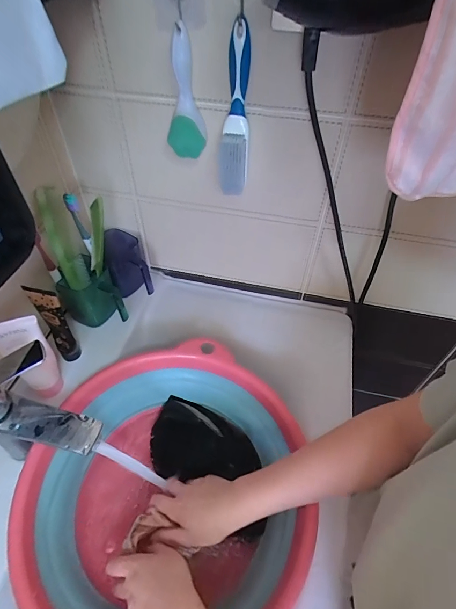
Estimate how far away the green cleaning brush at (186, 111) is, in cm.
41.7
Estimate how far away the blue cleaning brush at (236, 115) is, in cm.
41.6
